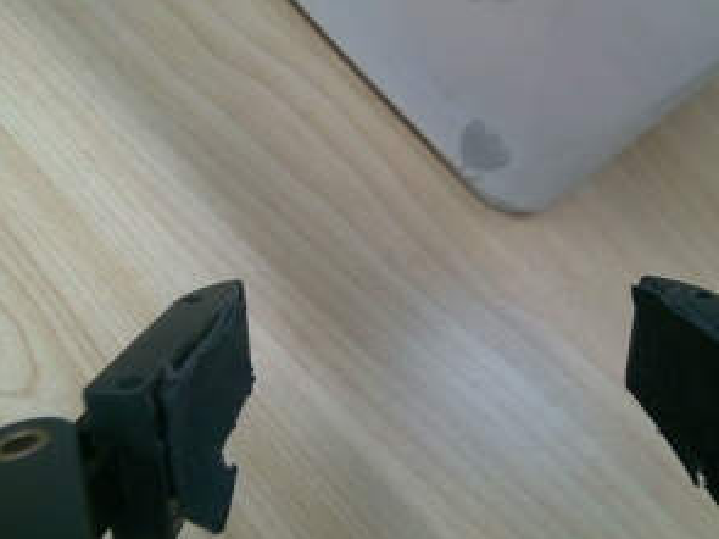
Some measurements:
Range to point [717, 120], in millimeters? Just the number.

240

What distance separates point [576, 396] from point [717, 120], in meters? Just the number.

0.162

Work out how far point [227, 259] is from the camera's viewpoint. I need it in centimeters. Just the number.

16.7

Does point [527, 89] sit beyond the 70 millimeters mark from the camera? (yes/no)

yes

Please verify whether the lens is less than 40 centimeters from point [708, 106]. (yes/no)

yes

